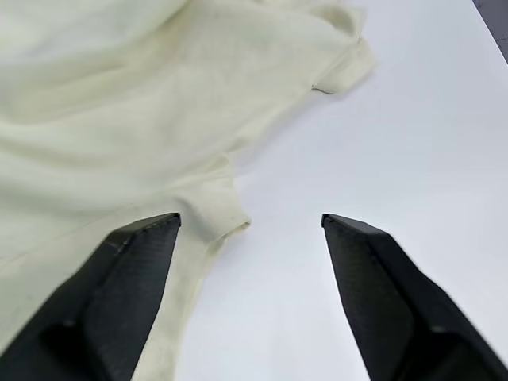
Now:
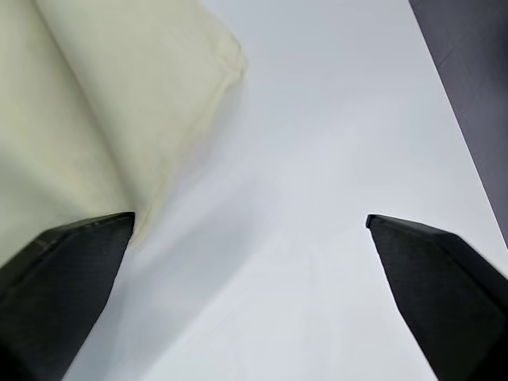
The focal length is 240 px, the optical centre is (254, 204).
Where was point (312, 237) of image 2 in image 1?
[449, 250]
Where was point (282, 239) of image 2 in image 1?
[428, 243]
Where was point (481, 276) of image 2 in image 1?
on the gripper
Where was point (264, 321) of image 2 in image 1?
hidden
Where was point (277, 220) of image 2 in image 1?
[426, 229]
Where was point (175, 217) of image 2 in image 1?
[369, 205]
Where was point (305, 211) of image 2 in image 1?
[446, 230]
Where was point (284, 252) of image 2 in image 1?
[429, 252]
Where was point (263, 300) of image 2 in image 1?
hidden
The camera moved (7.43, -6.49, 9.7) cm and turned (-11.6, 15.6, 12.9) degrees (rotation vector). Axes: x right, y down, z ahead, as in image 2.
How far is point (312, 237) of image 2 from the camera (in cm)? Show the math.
Match in image 1: (449, 250)
Lens distortion: small
Without the rotation = (449, 250) rotated by (11.6, -15.6, -12.9) degrees = (358, 167)
Disparity in y = 167 - 237 = -70 px
Pixels from centre = 167 - 204 = -37 px
Depth = (focal length * move down - pixels from centre * move ahead) / disparity = (240 * (-6.49) - (-37) * 9.7) / (-70) = (-1557.6 - (-358.9)) / (-70) = -1198.7 / (-70) = 17.1 cm
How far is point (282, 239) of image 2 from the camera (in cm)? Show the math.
Match in image 1: (428, 243)
Lens distortion: small
Without the rotation = (428, 243) rotated by (11.6, -15.6, -12.9) degrees = (342, 165)
Disparity in y = 165 - 239 = -74 px
Pixels from centre = 165 - 204 = -39 px
Depth = (focal length * move down - pixels from centre * move ahead) / disparity = (240 * (-6.49) - (-39) * 9.7) / (-74) = (-1557.6 - (-378.3)) / (-74) = -1179.3 / (-74) = 15.9 cm
